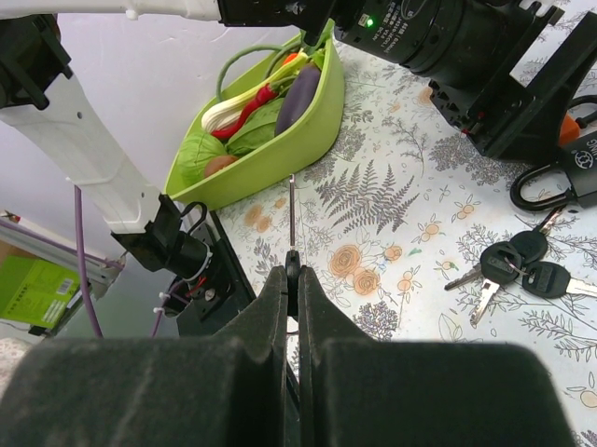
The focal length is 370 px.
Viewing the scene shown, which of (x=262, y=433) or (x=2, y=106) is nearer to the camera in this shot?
(x=262, y=433)

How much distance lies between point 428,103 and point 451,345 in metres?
0.466

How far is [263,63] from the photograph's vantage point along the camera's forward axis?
2.202 feet

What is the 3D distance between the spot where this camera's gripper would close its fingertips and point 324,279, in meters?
0.260

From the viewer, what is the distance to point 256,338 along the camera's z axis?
3.03 inches

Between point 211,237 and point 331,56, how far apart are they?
13.15 inches

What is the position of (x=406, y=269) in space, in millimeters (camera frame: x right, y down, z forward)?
(101, 40, 345)

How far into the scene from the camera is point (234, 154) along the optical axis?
0.686m

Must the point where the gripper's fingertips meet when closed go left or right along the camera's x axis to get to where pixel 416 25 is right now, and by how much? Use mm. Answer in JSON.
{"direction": "right", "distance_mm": 75}

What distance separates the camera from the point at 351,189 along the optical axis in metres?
0.454

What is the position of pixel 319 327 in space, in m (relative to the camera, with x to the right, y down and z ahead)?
(0.005, 0.023, 0.084)

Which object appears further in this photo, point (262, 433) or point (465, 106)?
point (465, 106)

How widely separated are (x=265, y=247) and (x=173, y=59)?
447 mm

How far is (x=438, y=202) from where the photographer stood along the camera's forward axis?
1.181ft

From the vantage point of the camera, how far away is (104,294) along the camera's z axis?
0.803m

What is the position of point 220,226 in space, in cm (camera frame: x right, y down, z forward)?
(-13.4, -0.1, 62.7)

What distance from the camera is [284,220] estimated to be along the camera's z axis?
1.668 feet

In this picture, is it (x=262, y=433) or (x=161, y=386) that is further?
(x=262, y=433)

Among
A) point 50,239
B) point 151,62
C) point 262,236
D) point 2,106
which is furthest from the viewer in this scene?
point 50,239

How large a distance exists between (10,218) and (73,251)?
129 mm

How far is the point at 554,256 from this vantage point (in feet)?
0.882

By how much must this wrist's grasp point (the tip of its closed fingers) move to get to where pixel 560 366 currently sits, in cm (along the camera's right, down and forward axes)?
(17.0, 7.0, 8.4)

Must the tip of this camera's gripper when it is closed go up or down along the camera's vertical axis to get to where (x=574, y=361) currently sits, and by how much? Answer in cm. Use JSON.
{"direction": "down", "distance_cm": 6.6}

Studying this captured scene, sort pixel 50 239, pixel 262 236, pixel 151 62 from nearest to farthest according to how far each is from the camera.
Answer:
pixel 262 236, pixel 151 62, pixel 50 239

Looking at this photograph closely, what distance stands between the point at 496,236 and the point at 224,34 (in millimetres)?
641

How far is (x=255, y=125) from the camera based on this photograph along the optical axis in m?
0.607

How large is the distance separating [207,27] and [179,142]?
0.761 ft
